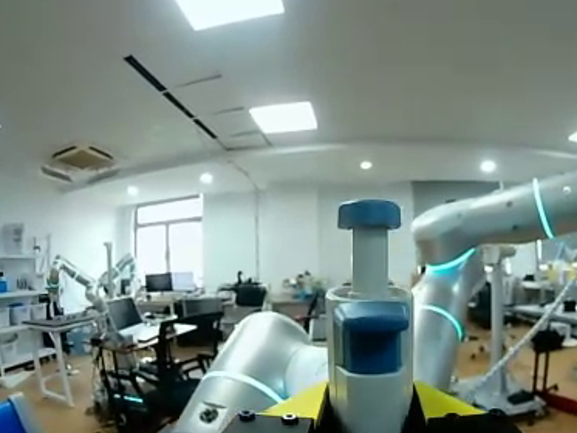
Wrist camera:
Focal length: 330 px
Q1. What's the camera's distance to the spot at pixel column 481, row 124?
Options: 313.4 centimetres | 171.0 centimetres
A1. 313.4 centimetres

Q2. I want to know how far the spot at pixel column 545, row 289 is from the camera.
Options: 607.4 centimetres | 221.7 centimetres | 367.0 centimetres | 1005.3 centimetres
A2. 367.0 centimetres

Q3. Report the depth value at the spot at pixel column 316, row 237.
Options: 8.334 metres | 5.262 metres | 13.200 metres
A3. 5.262 metres

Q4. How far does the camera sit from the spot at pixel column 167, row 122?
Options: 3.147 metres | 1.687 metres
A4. 3.147 metres

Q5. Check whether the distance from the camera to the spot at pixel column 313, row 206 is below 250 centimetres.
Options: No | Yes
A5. No

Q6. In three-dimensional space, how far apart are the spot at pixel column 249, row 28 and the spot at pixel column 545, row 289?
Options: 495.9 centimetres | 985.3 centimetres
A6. 495.9 centimetres

